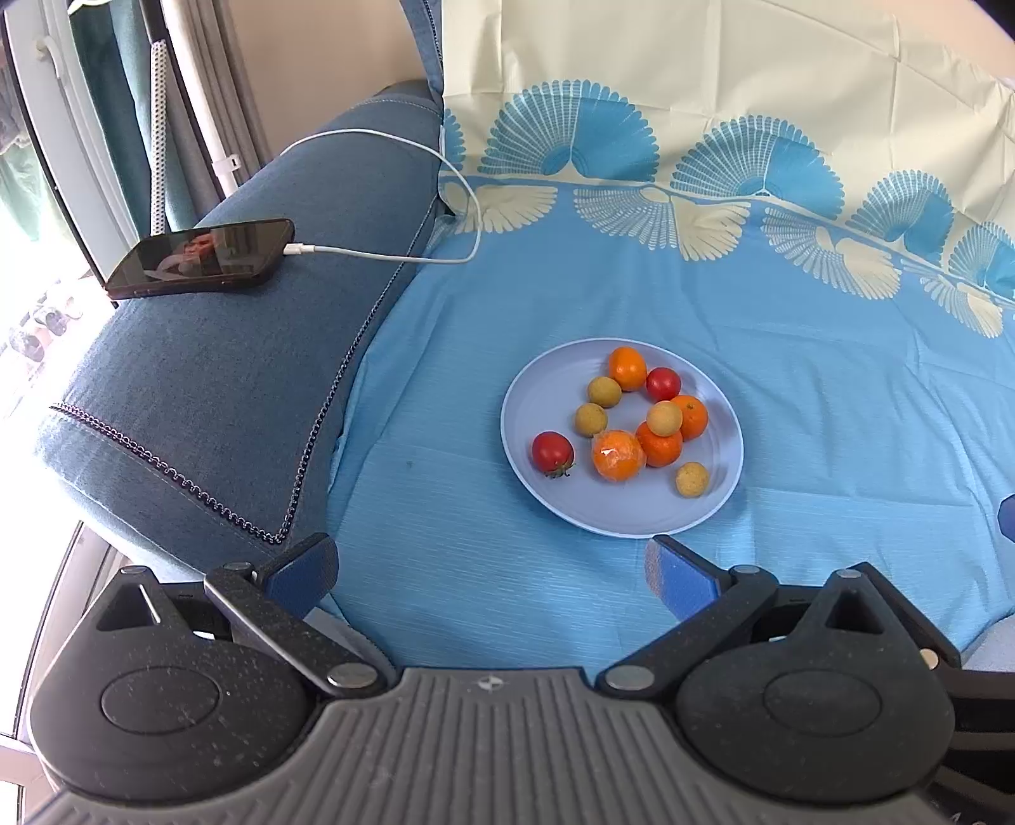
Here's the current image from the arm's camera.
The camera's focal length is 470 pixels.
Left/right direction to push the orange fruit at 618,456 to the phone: left.
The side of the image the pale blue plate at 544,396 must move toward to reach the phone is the left.
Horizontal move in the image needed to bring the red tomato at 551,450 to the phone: left.
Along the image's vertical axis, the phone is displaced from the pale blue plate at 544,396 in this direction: up.
